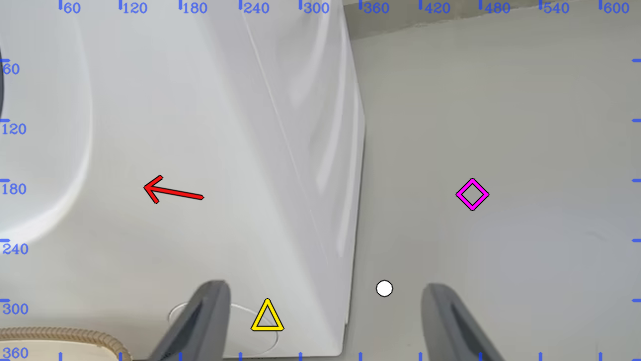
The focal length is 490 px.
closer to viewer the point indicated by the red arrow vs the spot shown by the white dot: the point indicated by the red arrow
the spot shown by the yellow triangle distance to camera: 431 millimetres
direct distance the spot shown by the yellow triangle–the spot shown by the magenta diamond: 326 millimetres
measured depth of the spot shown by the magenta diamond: 623 millimetres
